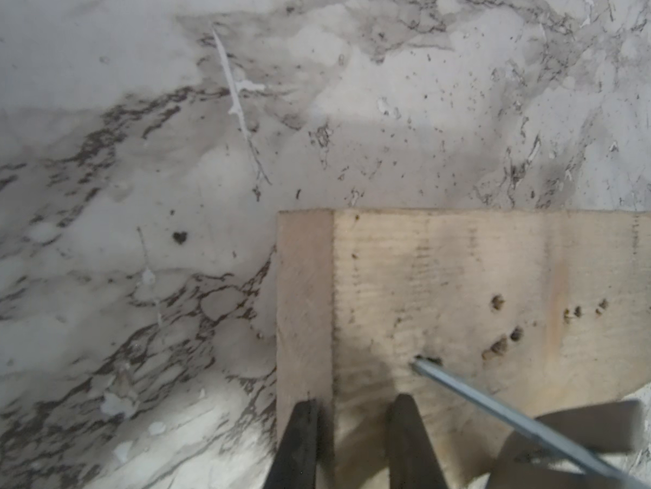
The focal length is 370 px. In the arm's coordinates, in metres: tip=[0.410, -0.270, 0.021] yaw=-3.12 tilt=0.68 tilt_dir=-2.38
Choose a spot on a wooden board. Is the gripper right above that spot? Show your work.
Wooden board: pixel (531, 297)
Spot straight below the gripper: (313, 388)
Error right in the picture ≈ 0.058 m
Error up in the picture ≈ 0.025 m
Picture right, in the arm's axes = (cos(yaw), sin(yaw)) = (cos(-3.12), sin(-3.12)) = (-1.000, -0.022)
Picture up, in the arm's axes = (-sin(yaw), cos(yaw)) = (0.022, -1.000)
Move = error right × picture right + error up × picture up = 0.058 × (-1.000, -0.022) + 0.025 × (0.022, -1.000) = (-0.057, -0.026) m
Goal = tip + move = (0.410, -0.270) + (-0.057, -0.026) = (0.353, -0.296) m
Distance to move = √((-0.057)² + (-0.026)²) = 0.063 m
Lined up (within 0.02 m)? 0.063 ≥ 0.02, so no
